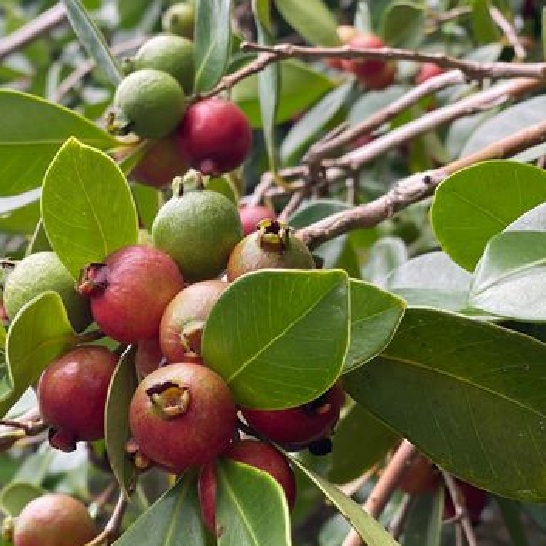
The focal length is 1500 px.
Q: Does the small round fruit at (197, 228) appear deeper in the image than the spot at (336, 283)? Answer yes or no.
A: yes
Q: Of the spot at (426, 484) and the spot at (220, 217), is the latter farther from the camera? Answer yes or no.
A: no
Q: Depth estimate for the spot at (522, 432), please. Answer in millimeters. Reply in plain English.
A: It's roughly 385mm from the lens.
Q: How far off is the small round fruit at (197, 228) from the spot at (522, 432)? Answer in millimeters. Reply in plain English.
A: The distance is about 101mm.
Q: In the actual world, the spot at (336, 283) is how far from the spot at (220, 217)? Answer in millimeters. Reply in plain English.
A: 64mm or so.
